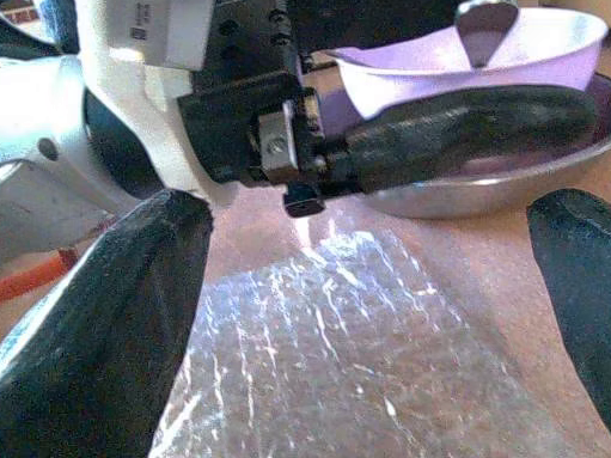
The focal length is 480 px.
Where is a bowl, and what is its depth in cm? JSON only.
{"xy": [553, 61], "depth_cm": 20.8}
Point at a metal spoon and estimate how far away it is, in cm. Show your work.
Position in the image: (486, 19)
Edges: (461, 38), (515, 20)
Size in pixels = √((515 - 461)² + (38 - 20)²) = 57 px
Real size ≈ 2.0 cm
Depth = focal length · real size / size in pixels = 480 · 2.0 / 57 = 16.8 cm
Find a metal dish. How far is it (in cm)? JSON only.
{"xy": [492, 185], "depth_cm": 19.6}
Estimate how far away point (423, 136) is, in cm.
12.4
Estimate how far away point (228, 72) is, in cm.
12.9
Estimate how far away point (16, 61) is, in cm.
15.4
